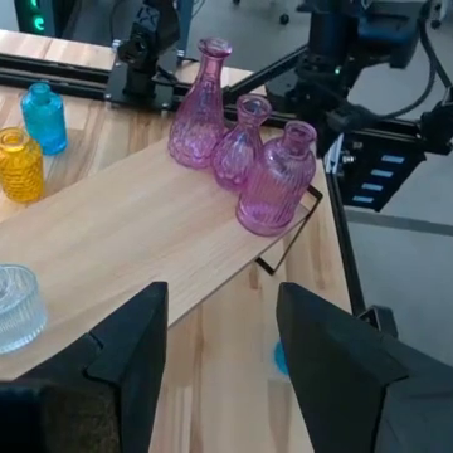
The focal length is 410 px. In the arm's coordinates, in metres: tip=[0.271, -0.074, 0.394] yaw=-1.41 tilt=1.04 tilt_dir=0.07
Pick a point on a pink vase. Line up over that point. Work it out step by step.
Pink vase: at (198, 126)
Going straight down, the gripper lands: below the picture
Error right in the picture ≈ 0.026 m
Error up in the picture ≈ 0.337 m
Picture right, in the arm's axes = (cos(yaw), sin(yaw)) = (cos(-1.41), sin(-1.41)) = (0.160, -0.987)
Picture up, in the arm's axes = (-sin(yaw), cos(yaw)) = (0.987, 0.160)
Move = error right × picture right + error up × picture up = 0.026 × (0.160, -0.987) + 0.337 × (0.987, 0.160) = (0.337, 0.028) m
Goal = tip + move = (0.271, -0.074) + (0.337, 0.028) = (0.608, -0.046) m
Distance to move = √(0.337² + 0.028²) = 0.338 m
Lined up before the move (within 0.02 m)? 0.338 ≥ 0.02, so no
